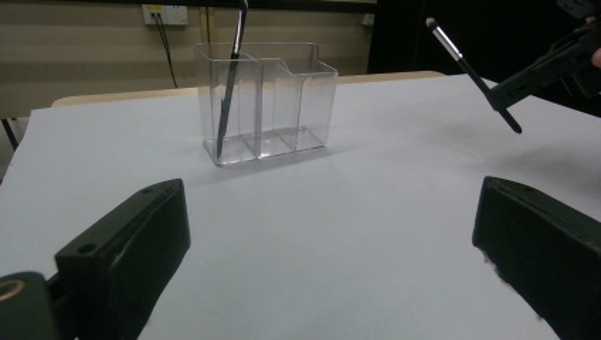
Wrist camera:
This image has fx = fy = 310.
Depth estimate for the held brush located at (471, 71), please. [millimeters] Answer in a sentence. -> The held brush located at (471, 71) is at a depth of 321 millimeters.
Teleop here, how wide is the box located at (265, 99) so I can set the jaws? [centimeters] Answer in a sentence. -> The width across the box located at (265, 99) works out to 13.0 centimeters.
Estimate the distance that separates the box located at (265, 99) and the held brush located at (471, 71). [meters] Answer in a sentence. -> The straight-line distance between the box located at (265, 99) and the held brush located at (471, 71) is 0.218 meters.
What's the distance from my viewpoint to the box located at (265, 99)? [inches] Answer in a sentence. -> The box located at (265, 99) sits 10.9 inches from the camera.
